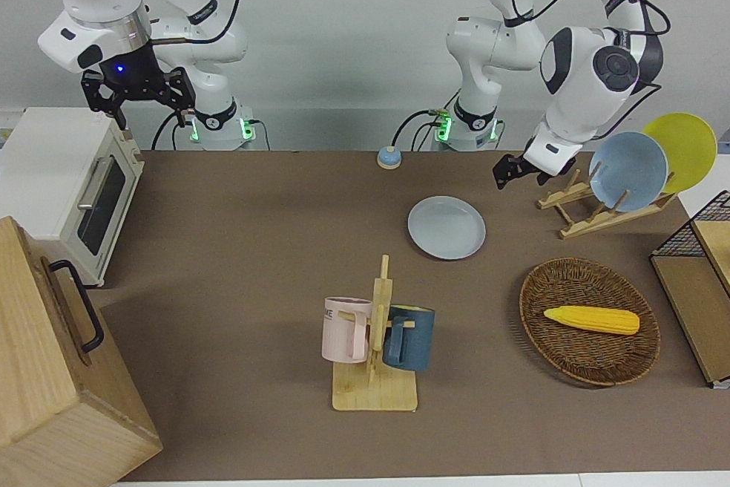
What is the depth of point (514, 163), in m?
0.87
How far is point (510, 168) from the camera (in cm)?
86.7
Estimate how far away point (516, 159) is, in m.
0.87
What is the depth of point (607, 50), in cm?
65.2
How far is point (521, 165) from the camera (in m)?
0.87
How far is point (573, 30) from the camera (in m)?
0.72
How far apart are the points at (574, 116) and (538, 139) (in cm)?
7.0
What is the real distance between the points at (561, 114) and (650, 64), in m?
0.15
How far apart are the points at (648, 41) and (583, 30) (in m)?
0.10
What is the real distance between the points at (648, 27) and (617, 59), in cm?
15.1
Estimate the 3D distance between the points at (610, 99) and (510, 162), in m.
0.22
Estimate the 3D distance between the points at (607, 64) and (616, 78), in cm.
2.2
